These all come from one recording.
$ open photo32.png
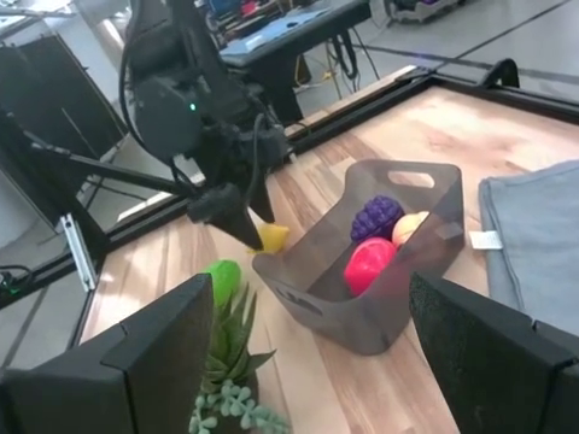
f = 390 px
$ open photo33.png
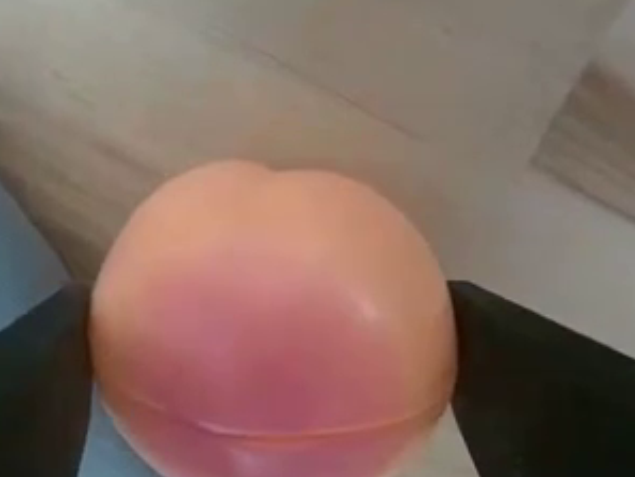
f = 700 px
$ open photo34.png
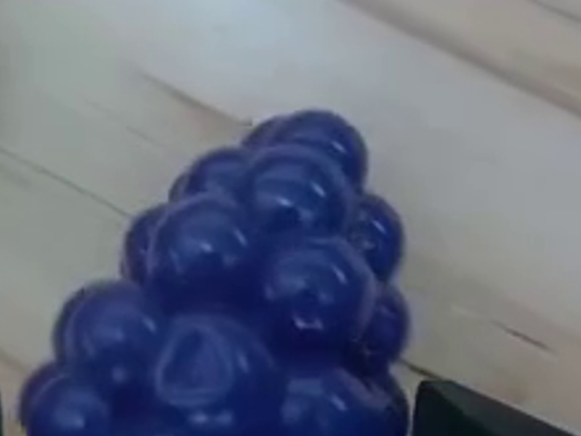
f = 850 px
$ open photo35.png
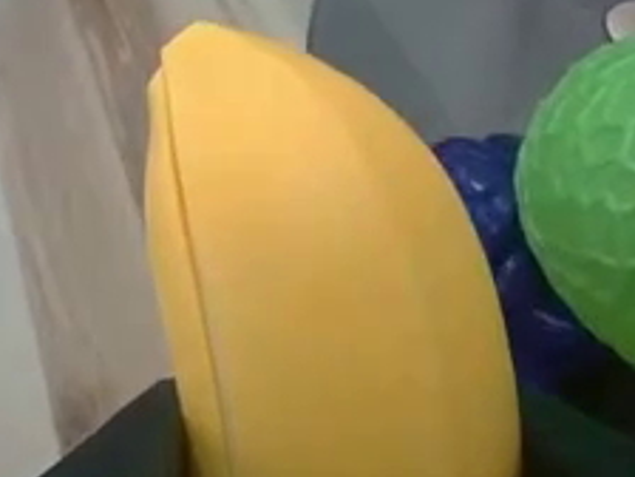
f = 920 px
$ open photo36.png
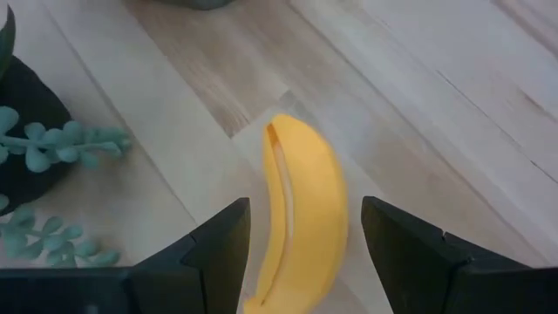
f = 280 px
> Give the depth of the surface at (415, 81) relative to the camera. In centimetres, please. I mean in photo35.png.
17.1
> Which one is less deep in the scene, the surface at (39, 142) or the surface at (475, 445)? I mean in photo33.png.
surface at (475, 445)
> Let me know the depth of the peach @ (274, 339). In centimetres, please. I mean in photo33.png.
8.7
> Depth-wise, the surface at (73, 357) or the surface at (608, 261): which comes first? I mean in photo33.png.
surface at (73, 357)
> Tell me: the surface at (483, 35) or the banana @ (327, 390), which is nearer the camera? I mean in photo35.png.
banana @ (327, 390)
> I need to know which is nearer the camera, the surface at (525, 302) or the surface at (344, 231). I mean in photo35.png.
surface at (344, 231)
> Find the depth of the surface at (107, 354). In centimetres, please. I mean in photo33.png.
9.1
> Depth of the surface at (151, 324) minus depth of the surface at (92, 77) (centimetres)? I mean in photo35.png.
-6.1
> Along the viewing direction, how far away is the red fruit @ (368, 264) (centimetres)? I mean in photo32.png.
37.2
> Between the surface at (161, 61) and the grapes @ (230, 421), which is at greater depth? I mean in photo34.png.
surface at (161, 61)
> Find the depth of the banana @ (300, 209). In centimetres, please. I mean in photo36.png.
11.8
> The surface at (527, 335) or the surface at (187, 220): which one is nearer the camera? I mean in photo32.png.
surface at (527, 335)
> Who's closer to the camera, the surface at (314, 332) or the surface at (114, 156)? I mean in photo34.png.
surface at (314, 332)
